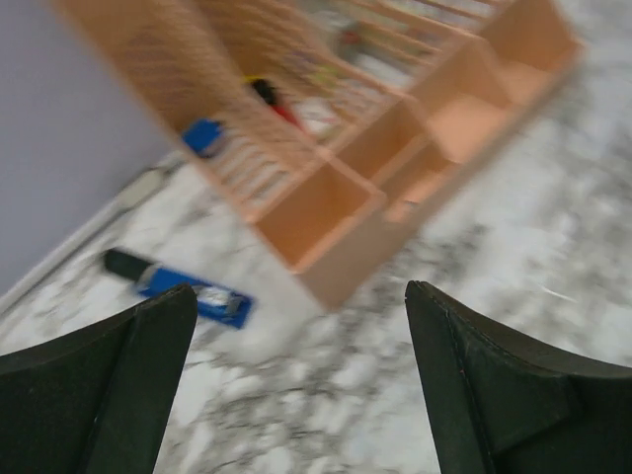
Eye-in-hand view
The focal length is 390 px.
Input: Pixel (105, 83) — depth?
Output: 41.4 cm.
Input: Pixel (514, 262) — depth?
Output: 30.9 cm.
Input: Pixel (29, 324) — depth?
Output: 43.7 cm.
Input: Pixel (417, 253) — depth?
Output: 33.7 cm.
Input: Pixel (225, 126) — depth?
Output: 48.5 cm.
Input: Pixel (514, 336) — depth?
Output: 8.9 cm.
